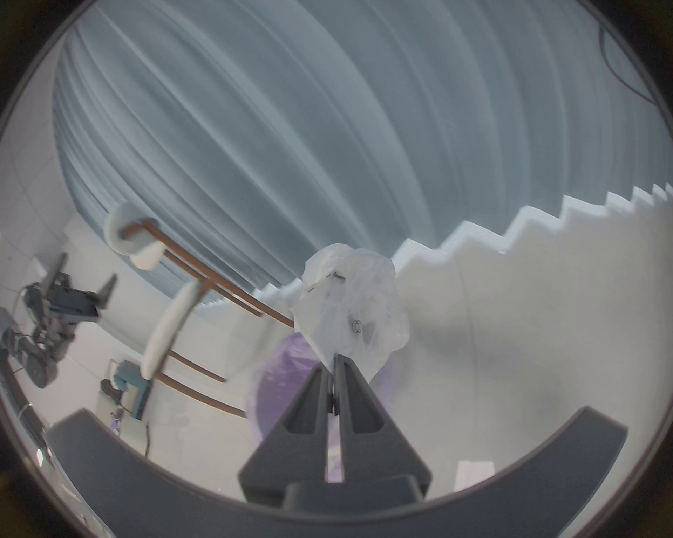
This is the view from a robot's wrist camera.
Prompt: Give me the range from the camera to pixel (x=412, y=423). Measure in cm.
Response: 31.4

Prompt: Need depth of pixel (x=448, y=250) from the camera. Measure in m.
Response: 0.542

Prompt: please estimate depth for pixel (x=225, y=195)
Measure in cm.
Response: 55.9

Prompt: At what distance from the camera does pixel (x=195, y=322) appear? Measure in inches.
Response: 71.7

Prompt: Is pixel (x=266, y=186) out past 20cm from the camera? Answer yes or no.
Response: yes

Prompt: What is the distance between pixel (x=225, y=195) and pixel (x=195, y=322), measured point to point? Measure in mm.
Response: 2037

